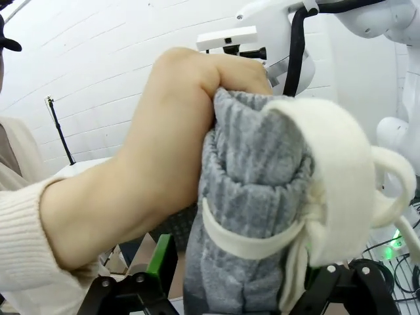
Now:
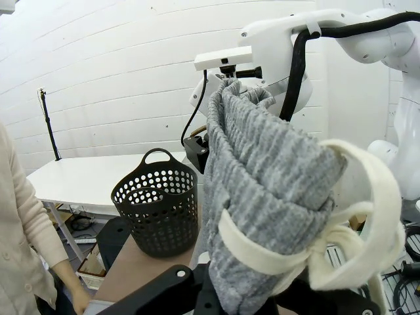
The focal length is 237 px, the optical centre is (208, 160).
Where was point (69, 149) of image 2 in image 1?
[83, 152]
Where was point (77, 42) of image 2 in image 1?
[79, 46]
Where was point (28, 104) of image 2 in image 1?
[37, 113]
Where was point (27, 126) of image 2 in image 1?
[39, 135]
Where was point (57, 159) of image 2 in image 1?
[71, 163]
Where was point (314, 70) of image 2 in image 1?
[319, 50]
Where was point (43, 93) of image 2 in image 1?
[51, 101]
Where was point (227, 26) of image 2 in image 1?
[227, 14]
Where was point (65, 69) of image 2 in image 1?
[71, 75]
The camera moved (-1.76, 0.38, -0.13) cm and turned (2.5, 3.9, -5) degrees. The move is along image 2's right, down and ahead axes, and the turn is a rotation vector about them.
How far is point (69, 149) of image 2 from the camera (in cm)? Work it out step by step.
Same point in image 1: (83, 152)
Lens distortion: too large to triangulate
Depth by eye ≈ 192.4 cm
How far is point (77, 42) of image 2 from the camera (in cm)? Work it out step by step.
Same point in image 1: (79, 46)
Lens distortion: too large to triangulate
Depth by eye ≈ 154.2 cm
